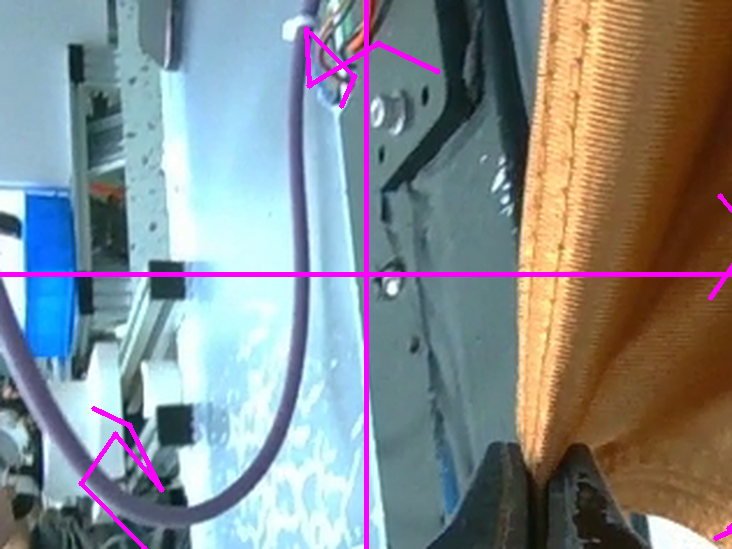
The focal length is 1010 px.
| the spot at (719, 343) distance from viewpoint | 15.6 centimeters. |
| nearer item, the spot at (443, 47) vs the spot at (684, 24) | The spot at (684, 24). |
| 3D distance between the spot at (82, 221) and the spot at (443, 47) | 200.1 centimeters. |
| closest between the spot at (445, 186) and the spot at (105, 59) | The spot at (445, 186). |
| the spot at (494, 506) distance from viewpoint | 11.1 centimeters. |
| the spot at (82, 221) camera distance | 219.7 centimeters. |
